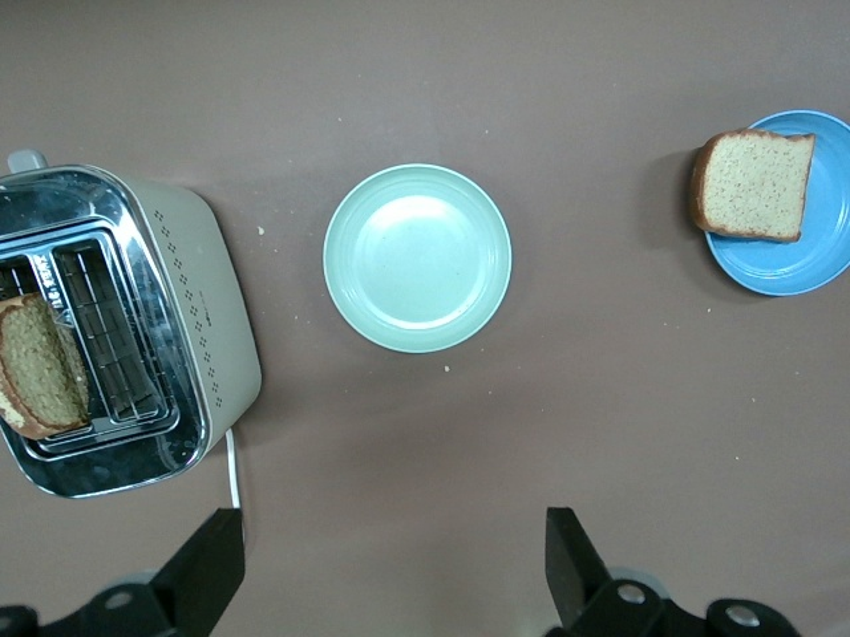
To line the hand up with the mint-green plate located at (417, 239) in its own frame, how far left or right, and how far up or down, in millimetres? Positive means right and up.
-3, 119
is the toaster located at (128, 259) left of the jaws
Yes.
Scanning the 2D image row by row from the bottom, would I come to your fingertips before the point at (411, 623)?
No.
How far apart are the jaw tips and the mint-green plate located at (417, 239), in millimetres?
424
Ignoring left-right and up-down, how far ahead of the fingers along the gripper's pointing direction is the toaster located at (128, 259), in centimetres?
21.9
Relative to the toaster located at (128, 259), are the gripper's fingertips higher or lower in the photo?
Lower.
